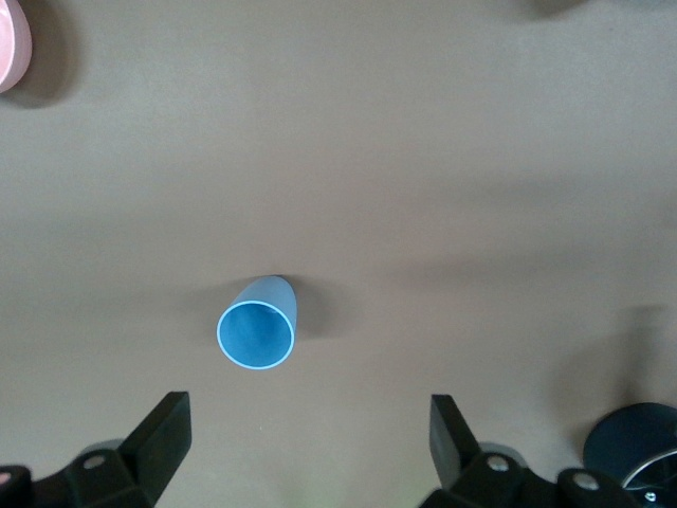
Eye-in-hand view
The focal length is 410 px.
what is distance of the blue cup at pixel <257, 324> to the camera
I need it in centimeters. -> roughly 49.3 cm
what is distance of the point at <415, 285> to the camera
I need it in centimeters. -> roughly 50.8 cm
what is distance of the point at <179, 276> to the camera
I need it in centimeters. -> roughly 50.9 cm
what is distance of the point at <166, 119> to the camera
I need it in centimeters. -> roughly 45.1 cm
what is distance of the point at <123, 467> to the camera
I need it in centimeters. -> roughly 10.7 cm
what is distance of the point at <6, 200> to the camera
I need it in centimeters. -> roughly 48.1 cm
